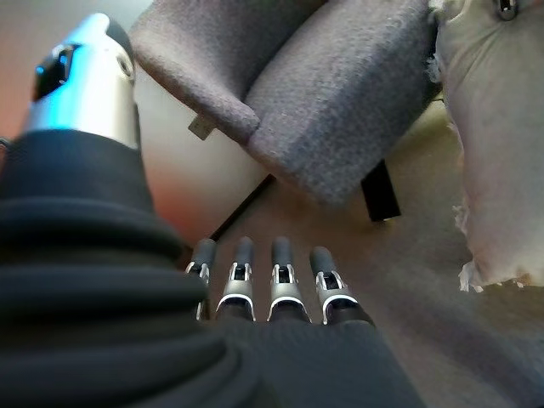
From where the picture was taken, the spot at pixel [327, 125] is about four hundred thirty-one millimetres away.
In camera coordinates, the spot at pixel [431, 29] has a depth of four hundred seventeen millimetres.
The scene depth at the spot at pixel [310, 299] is six hundred eighty-four millimetres.
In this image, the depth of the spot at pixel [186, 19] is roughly eight hundred twelve millimetres.
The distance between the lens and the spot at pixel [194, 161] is one thousand one hundred twenty-eight millimetres.
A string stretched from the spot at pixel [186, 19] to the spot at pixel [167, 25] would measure sixty-eight millimetres.
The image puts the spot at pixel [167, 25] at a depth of seven hundred seventy-five millimetres.
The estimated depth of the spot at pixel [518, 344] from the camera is three hundred eighty-eight millimetres.
